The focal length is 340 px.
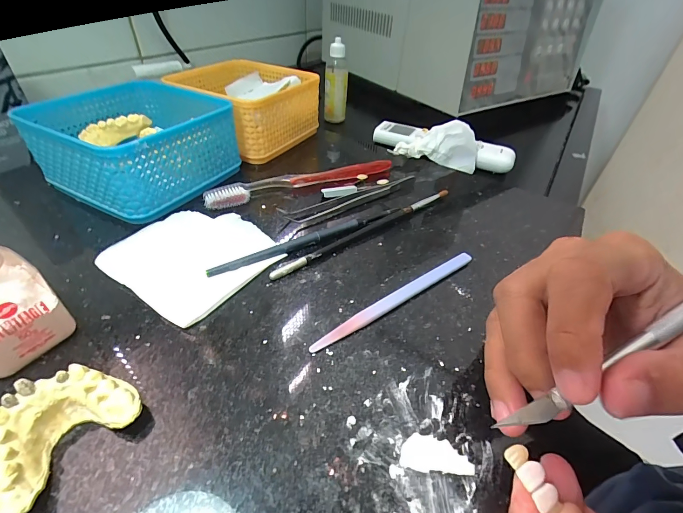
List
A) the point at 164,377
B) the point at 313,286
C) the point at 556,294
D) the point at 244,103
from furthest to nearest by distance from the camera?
the point at 244,103 > the point at 313,286 > the point at 164,377 > the point at 556,294

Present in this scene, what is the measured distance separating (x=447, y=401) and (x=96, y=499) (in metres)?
0.16

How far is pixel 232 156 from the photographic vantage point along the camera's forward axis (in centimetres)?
31.9

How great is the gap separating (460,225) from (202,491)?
0.826 ft

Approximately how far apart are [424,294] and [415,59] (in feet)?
1.81

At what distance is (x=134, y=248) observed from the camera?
273 millimetres

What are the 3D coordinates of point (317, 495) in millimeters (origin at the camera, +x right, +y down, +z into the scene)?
(-10, 99, 140)

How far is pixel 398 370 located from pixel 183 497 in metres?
0.11

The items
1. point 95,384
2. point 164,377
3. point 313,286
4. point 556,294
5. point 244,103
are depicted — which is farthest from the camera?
point 244,103

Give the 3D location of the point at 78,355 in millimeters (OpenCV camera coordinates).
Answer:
(-140, 53, 179)

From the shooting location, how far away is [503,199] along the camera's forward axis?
1.066ft

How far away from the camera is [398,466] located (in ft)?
0.49

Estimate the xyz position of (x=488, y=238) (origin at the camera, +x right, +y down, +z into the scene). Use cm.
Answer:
(12.2, -1.5, 27.8)

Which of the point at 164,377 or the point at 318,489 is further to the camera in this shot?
the point at 164,377

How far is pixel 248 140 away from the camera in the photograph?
1.090ft

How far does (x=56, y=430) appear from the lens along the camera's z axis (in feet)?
0.48

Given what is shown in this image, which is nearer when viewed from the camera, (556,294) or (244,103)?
(556,294)

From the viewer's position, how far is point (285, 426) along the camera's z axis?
0.522 feet

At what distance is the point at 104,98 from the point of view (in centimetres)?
31.5

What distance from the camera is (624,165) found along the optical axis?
899 mm

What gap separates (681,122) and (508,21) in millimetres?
722

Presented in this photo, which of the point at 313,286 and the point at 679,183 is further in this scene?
the point at 679,183

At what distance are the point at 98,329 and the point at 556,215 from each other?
0.37m
